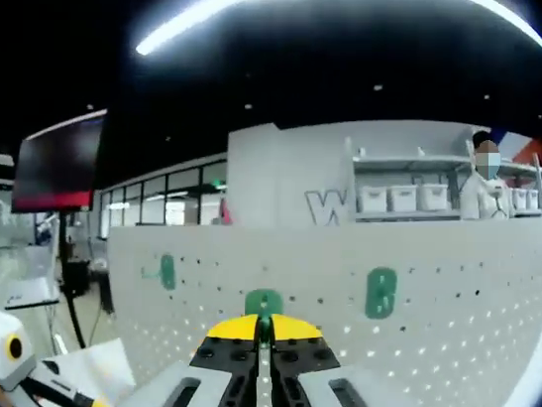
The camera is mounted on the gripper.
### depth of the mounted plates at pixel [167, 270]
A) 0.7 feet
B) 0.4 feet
A) 0.7 feet

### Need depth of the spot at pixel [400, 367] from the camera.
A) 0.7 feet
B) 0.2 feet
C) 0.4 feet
C) 0.4 feet

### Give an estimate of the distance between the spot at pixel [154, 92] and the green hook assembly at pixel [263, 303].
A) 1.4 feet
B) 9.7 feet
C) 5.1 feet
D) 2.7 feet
B) 9.7 feet

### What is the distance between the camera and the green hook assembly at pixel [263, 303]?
0.4 feet.

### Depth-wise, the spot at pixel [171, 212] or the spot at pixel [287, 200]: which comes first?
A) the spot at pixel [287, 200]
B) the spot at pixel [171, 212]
A) the spot at pixel [287, 200]

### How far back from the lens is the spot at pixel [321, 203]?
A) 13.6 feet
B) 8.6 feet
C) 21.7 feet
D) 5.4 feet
B) 8.6 feet

